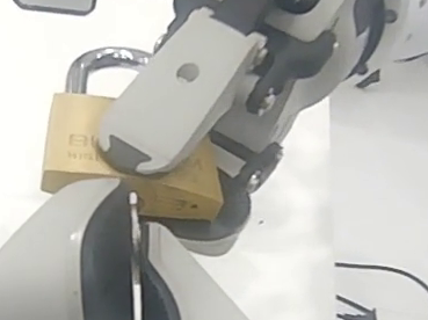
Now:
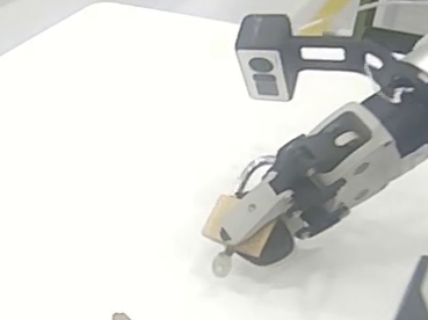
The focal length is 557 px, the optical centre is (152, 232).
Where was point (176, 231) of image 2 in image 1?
out of view
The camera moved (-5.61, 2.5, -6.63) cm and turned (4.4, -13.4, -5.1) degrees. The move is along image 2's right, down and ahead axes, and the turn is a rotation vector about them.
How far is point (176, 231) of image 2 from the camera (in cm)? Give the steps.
Same point in image 1: out of view, so can't triangulate
Depth by eye ≈ 44.9 cm
